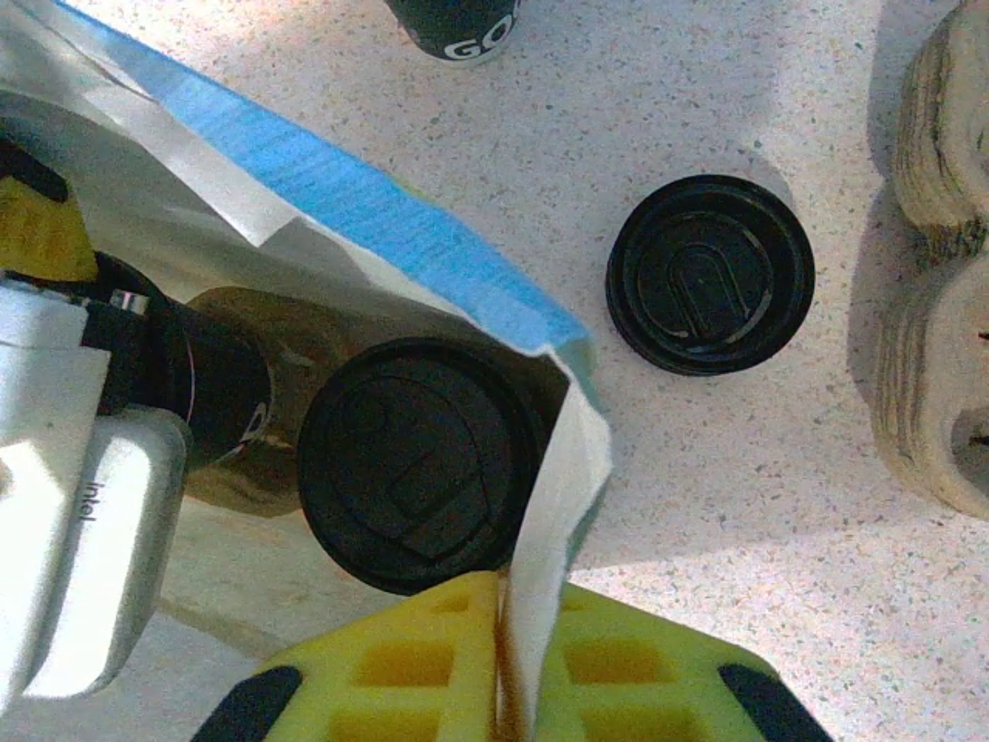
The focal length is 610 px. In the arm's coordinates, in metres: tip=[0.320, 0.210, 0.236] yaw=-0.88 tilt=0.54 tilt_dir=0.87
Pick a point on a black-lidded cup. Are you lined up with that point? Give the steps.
Black-lidded cup: at (461, 31)
Spot straight below the gripper: (538, 507)
Offset right in the picture ≈ -0.037 m
Offset up in the picture ≈ 0.215 m
Picture right, in the arm's axes = (cos(yaw), sin(yaw)) = (cos(-0.88), sin(-0.88)) = (0.637, -0.771)
Picture up, in the arm's axes = (-sin(yaw), cos(yaw)) = (0.771, 0.637)
Move = offset right · picture right + offset up · picture up = -0.037 · (0.637, -0.771) + 0.215 · (0.771, 0.637) = (0.142, 0.165) m
Goal = tip + move = (0.320, 0.210) + (0.142, 0.165) = (0.462, 0.375) m
Distance to move = √(0.142² + 0.165²) = 0.218 m
Lined up (within 0.02 m)? 0.218 ≥ 0.02, so no
